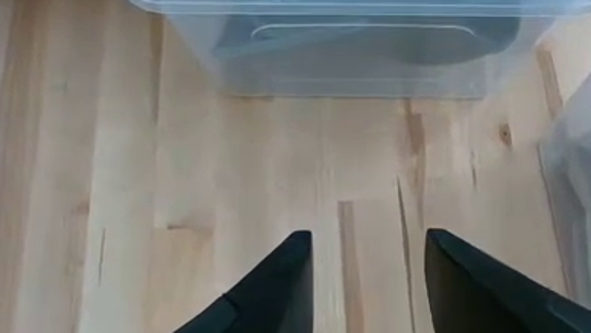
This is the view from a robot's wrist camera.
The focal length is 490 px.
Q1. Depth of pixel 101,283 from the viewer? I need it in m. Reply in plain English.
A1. Pixel 101,283 sits 0.34m from the camera.

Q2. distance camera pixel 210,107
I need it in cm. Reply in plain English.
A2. Relative to the camera, pixel 210,107 sits at a depth of 38cm.

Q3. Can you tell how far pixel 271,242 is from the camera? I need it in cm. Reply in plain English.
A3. Pixel 271,242 sits 34cm from the camera.

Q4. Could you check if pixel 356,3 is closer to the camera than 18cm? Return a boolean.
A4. False

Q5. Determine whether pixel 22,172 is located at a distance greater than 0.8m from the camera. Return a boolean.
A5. False

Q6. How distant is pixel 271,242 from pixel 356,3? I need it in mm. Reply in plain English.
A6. The actual distance between pixel 356,3 and pixel 271,242 is close to 177mm.

